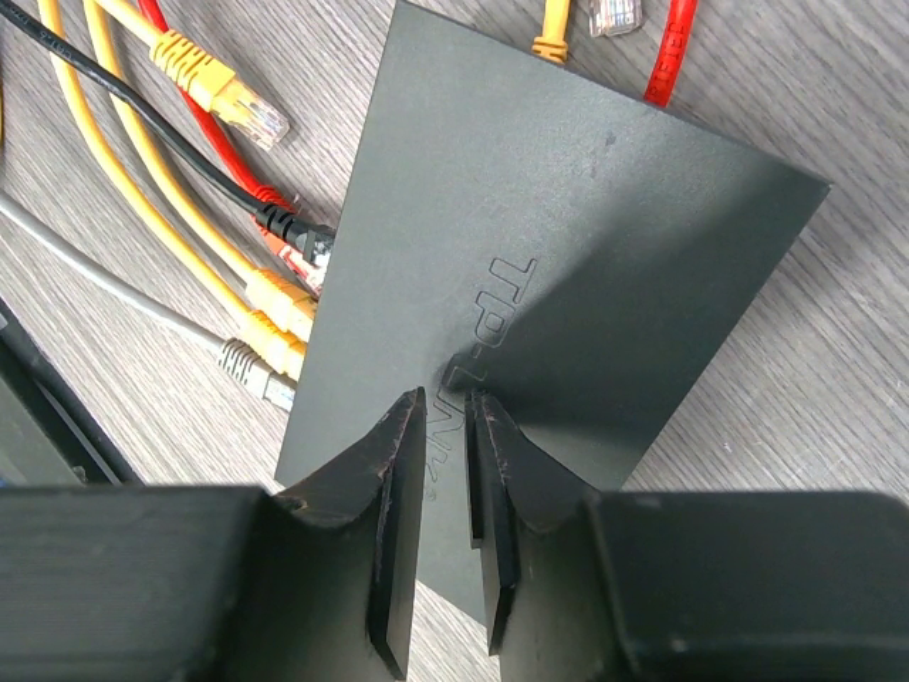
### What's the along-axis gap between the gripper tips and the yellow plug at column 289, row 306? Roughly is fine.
roughly 4 cm

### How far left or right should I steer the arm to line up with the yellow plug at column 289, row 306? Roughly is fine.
5 cm left

